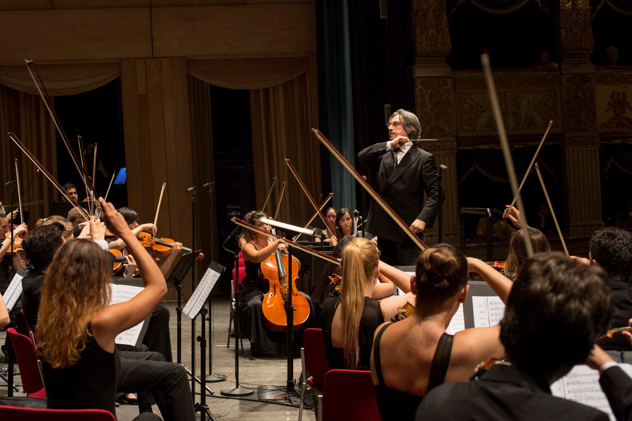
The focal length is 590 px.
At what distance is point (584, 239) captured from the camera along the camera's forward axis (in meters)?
7.64

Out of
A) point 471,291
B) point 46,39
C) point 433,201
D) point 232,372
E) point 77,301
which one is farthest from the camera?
point 46,39

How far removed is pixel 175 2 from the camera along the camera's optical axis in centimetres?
748

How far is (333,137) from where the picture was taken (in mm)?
6605

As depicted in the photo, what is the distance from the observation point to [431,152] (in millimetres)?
7410

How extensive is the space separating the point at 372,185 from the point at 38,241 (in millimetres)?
3225

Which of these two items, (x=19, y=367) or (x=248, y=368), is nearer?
(x=19, y=367)

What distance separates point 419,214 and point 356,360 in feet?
4.71

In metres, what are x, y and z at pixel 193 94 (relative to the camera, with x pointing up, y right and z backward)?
(1.52, -1.60, -7.67)

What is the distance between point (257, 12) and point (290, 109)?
1.29 meters

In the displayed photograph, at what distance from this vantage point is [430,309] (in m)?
1.54

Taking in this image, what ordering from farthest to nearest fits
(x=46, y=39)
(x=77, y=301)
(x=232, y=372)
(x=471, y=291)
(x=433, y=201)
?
(x=46, y=39), (x=232, y=372), (x=433, y=201), (x=471, y=291), (x=77, y=301)

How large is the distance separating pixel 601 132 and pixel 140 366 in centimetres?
725

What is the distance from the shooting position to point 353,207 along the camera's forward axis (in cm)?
653

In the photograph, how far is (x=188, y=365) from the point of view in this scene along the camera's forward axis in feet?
14.5

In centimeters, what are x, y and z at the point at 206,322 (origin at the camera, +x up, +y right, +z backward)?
(-125, -121, -652)

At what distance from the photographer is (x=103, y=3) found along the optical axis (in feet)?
24.4

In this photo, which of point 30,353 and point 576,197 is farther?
point 576,197

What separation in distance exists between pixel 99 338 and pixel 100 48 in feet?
20.9

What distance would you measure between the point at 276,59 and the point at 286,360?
4.42 m

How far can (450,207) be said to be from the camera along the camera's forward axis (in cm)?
748

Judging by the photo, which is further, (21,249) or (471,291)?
(21,249)

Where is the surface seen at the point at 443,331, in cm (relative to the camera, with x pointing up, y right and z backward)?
(-31, 33, -152)
